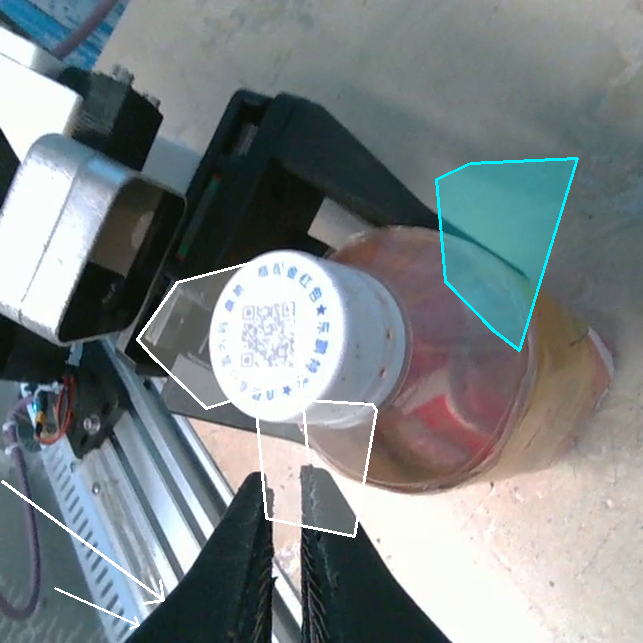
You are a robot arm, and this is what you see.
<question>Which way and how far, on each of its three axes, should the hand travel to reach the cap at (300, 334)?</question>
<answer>I'd say 2 millimeters to the right, 32 millimeters up and 4 millimeters forward.</answer>
